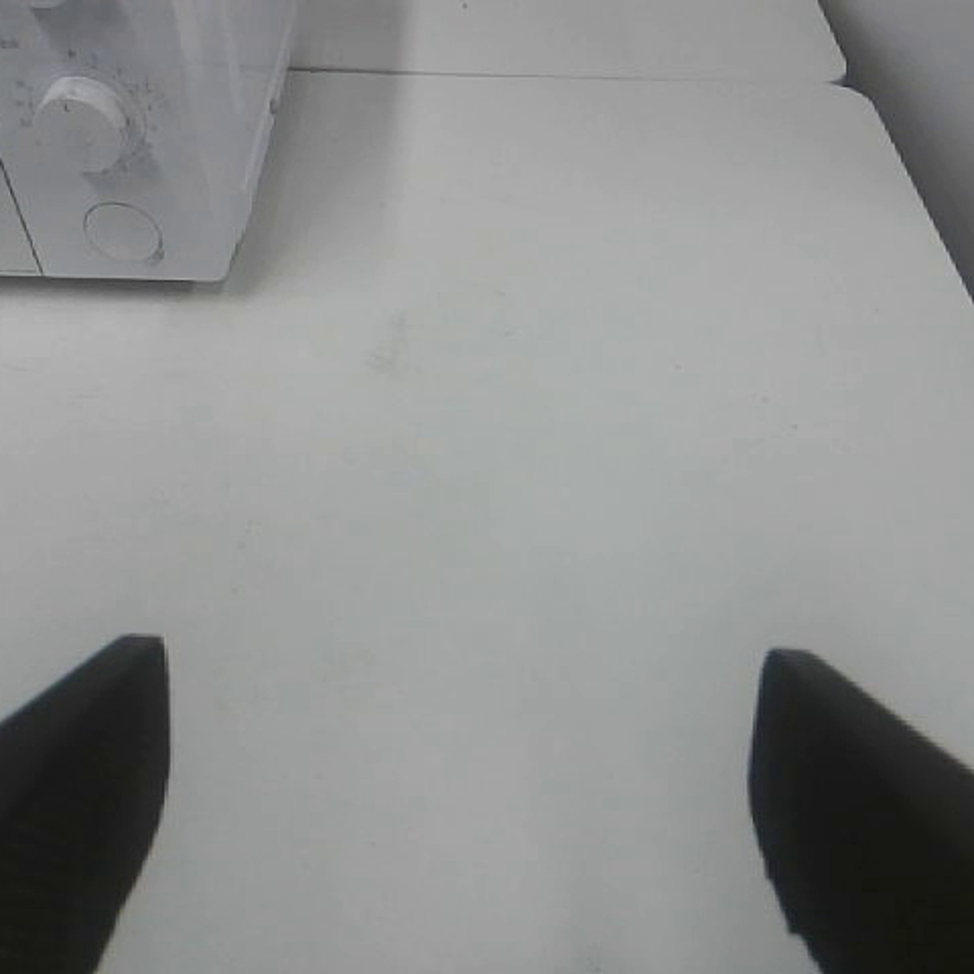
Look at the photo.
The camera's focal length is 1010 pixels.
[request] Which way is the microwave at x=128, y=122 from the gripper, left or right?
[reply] Left
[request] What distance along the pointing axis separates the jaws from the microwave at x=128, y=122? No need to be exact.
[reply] Approx. 373 mm
